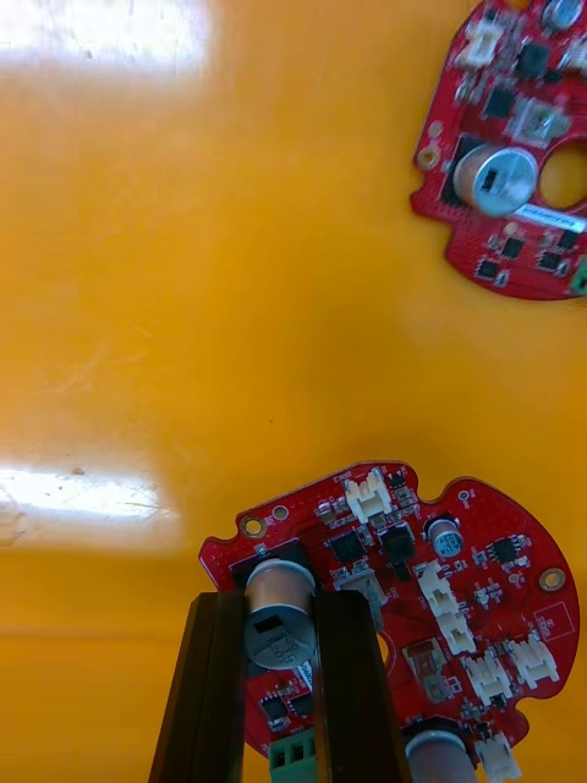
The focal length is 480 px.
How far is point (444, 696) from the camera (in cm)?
11.8
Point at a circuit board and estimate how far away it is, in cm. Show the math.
Location: (531, 80)
Endpoints: (416, 149), (558, 149)
Span in the image = 558 − 416 = 142 px
Real span ≈ 3.9 cm
Depth = focal length × real span / span in the image = 480 × 3.9 / 142 = 13.2 cm
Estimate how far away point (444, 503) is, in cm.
11.4
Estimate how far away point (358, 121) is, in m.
0.133
